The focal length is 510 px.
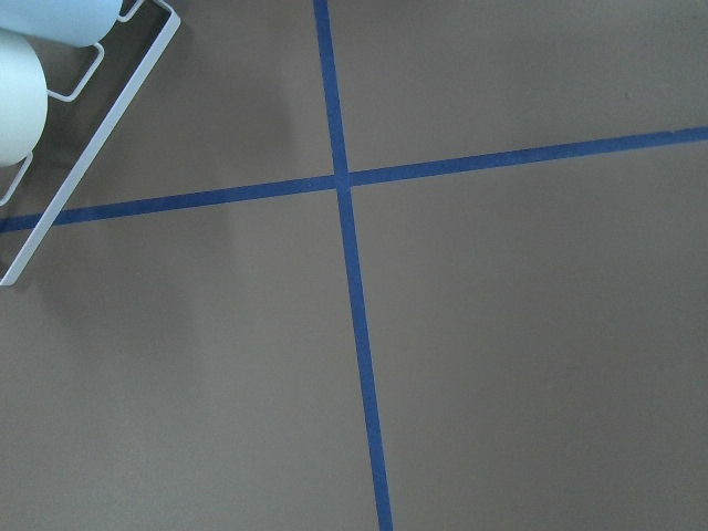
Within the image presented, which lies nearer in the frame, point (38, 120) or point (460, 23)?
point (38, 120)

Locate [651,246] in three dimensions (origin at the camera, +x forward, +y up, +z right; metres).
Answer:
(0.364, 0.016, 0.210)

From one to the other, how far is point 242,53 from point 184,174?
0.09m

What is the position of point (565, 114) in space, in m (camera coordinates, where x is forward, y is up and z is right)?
(0.362, 0.108, 0.148)

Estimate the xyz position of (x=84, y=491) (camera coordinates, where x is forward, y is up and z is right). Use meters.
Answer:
(0.374, -0.163, -0.197)

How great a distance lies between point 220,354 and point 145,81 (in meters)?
0.20

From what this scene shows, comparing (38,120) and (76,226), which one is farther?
(76,226)

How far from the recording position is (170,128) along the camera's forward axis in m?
0.36

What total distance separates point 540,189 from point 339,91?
6.22 inches

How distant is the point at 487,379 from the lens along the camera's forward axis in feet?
1.21

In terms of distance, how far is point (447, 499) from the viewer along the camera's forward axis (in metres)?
0.37

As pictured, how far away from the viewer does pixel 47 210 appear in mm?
357

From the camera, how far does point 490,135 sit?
36.3cm

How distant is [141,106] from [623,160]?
34.3cm

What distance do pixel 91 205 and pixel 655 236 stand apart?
40.2 centimetres

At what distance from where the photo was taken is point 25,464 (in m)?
0.37

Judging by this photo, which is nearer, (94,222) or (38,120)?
(38,120)

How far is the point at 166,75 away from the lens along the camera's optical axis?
363mm

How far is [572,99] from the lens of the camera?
0.36 m

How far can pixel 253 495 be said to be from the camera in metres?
0.37

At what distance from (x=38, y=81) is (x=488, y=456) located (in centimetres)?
36.6
